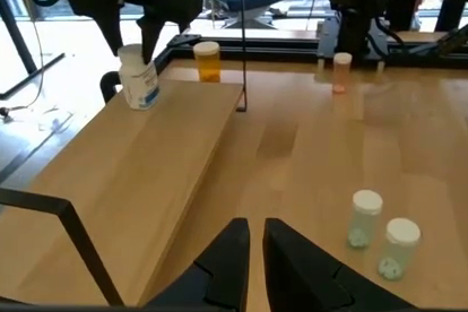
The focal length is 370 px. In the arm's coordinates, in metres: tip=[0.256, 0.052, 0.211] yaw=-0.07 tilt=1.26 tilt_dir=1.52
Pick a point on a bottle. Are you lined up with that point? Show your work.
Bottle: at (367, 199)
Spot straight below the gripper: below the image
Gap right in the image ~ 0.116 m
Gap up in the image ~ 0.181 m
Image right, in the arm's axes = (cos(yaw), sin(yaw)) = (cos(-0.07), sin(-0.07)) = (0.998, -0.070)
Image up, in the arm's axes = (-sin(yaw), cos(yaw)) = (0.070, 0.998)
Move = gap right * image right + gap up * image up = 0.116 * (0.998, -0.070) + 0.181 * (0.070, 0.998) = (0.128, 0.173) m
Target = tip + move = (0.256, 0.052) + (0.128, 0.173) = (0.384, 0.225) m
Length of the move = sqrt(0.128**2 + 0.173**2) = 0.215 m
Lined up (within 0.02 m)? 0.215 >= 0.02, so no
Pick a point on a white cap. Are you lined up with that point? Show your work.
White cap: at (403, 228)
Spot straight below the gripper: below the image
Gap right in the image ~ 0.135 m
Gap up in the image ~ 0.144 m
Image right, in the arm's axes = (cos(yaw), sin(yaw)) = (cos(-0.07), sin(-0.07)) = (0.998, -0.070)
Image up, in the arm's axes = (-sin(yaw), cos(yaw)) = (0.070, 0.998)
Move = gap right * image right + gap up * image up = 0.135 * (0.998, -0.070) + 0.144 * (0.070, 0.998) = (0.145, 0.134) m
Target = tip + move = (0.256, 0.052) + (0.145, 0.134) = (0.401, 0.186) m
Length of the move = sqrt(0.145**2 + 0.134**2) = 0.197 m
Lined up (within 0.02 m)? 0.197 >= 0.02, so no
